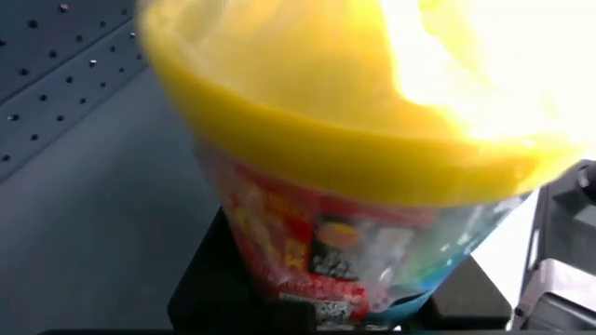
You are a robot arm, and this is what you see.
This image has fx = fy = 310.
**Question:** Please report the distance between the lens and the surface at x=570, y=181.
A. 42.4 centimetres B. 26.6 centimetres C. 67.8 centimetres
**Answer:** A. 42.4 centimetres

**Question:** Tell me if the surface at x=95, y=16 is beyond 10 centimetres from the camera.
A. No B. Yes
**Answer:** B. Yes

**Question:** Ranking the surface at x=59, y=177 and the surface at x=115, y=28 by distance from the camera, which comes out farther?
A. the surface at x=59, y=177 B. the surface at x=115, y=28
**Answer:** B. the surface at x=115, y=28

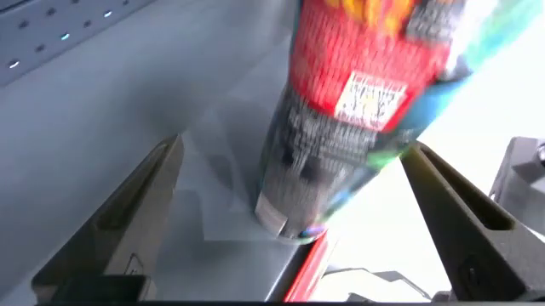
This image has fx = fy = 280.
**Question:** Please report the distance between the lens and the surface at x=374, y=138.
A. 9.9 centimetres B. 5.0 centimetres C. 19.4 centimetres D. 2.6 centimetres
**Answer:** A. 9.9 centimetres

**Question:** Tell me if the surface at x=281, y=27 is beyond 64 centimetres from the camera.
A. Yes B. No
**Answer:** B. No

**Question:** Ranking the surface at x=394, y=125 and the surface at x=100, y=132 by distance from the camera, which comes out farther?
A. the surface at x=100, y=132 B. the surface at x=394, y=125
**Answer:** A. the surface at x=100, y=132

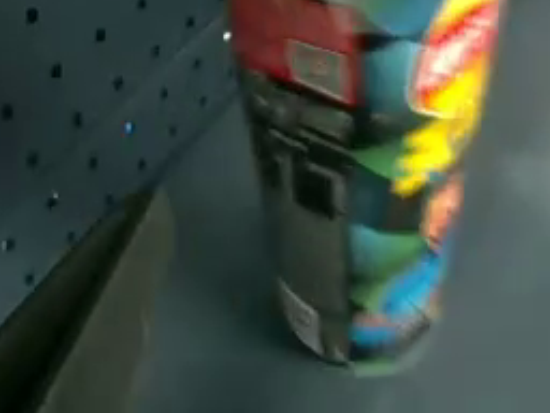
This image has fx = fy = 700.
**Question:** Please report the distance between the lens and the surface at x=299, y=84.
A. 37.2 centimetres B. 18.3 centimetres C. 75.7 centimetres
**Answer:** B. 18.3 centimetres

**Question:** Tell me if the surface at x=187, y=218 is beyond 70 centimetres from the camera.
A. Yes B. No
**Answer:** B. No

**Question:** Ranking the surface at x=119, y=74 and the surface at x=411, y=362 by distance from the camera, which comes out farther?
A. the surface at x=411, y=362 B. the surface at x=119, y=74
**Answer:** B. the surface at x=119, y=74

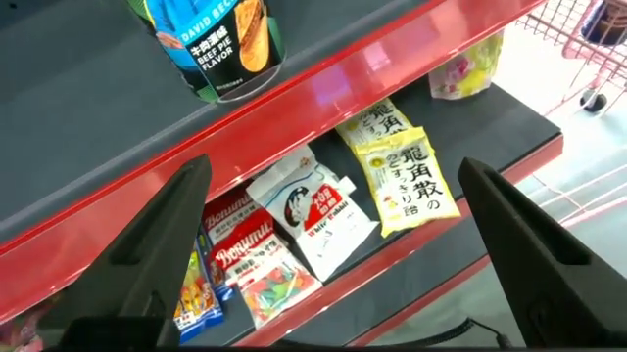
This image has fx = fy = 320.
**Question:** Please report the distance between the lens and the surface at x=473, y=324.
A. 156.8 centimetres B. 89.6 centimetres C. 479.7 centimetres D. 274.2 centimetres
**Answer:** B. 89.6 centimetres

**Question:** Tell me if the surface at x=351, y=57 is beyond 7.9 centimetres from the camera.
A. Yes B. No
**Answer:** A. Yes

**Question:** Ranking the surface at x=66, y=105 and the surface at x=483, y=50 by distance from the camera, which comes out farther?
A. the surface at x=483, y=50 B. the surface at x=66, y=105
**Answer:** A. the surface at x=483, y=50

